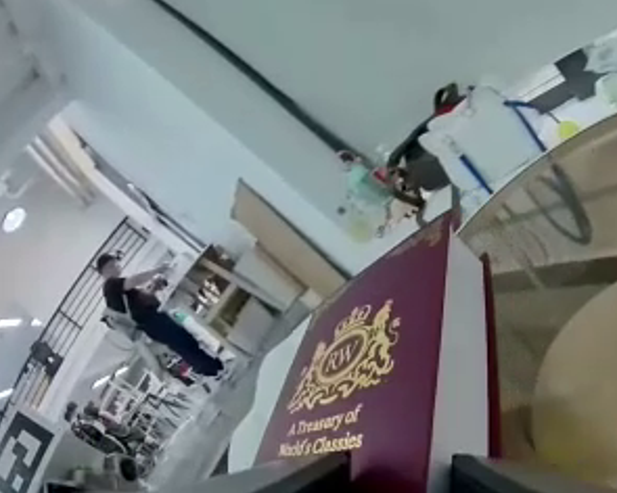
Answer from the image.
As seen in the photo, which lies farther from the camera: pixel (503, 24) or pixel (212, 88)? It would be pixel (212, 88).
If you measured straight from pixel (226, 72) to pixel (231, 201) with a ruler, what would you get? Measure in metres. Around 0.83 meters.
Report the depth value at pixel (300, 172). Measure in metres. Maybe 1.33 meters.
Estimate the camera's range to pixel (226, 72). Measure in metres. Maybe 1.34 meters.
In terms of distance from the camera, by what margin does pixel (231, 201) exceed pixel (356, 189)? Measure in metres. It's 0.79 meters deeper.
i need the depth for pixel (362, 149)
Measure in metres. 1.26 meters from the camera.
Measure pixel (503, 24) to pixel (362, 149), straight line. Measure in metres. Best guess: 0.74 meters.
